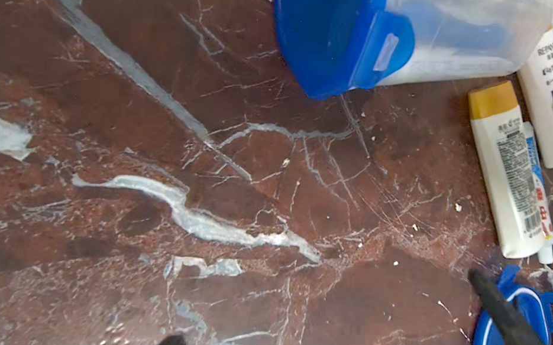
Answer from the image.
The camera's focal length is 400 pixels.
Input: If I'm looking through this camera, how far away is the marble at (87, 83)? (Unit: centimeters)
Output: 19 centimeters
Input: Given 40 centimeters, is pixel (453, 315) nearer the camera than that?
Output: yes
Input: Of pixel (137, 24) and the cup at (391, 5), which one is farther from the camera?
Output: pixel (137, 24)
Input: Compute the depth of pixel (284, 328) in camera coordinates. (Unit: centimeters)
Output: 23 centimeters
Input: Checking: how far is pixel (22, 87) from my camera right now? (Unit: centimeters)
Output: 18 centimeters
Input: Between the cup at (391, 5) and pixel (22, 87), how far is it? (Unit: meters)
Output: 0.15 meters
